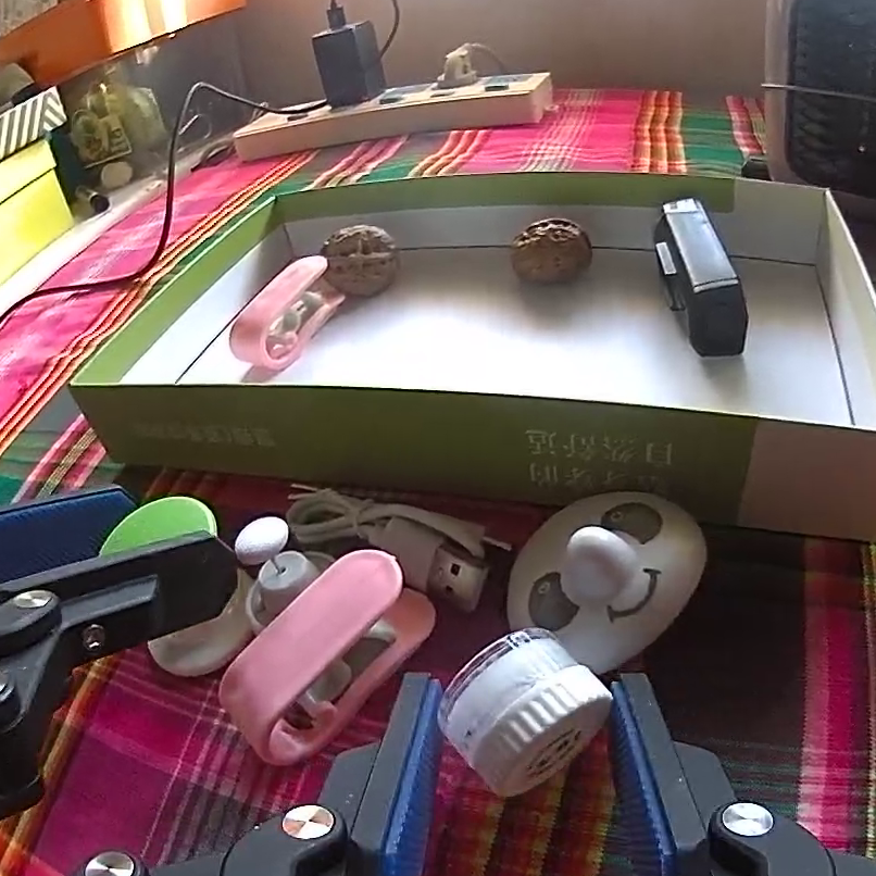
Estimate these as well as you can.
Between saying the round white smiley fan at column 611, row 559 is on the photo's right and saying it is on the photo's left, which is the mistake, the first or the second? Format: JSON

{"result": "the second"}

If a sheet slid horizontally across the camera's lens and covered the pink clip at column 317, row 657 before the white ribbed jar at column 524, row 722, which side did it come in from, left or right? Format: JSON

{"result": "left"}

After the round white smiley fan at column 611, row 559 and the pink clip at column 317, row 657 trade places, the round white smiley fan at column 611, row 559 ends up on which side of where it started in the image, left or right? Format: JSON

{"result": "left"}

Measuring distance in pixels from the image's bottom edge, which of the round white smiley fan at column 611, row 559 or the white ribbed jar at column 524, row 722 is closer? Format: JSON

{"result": "the white ribbed jar"}

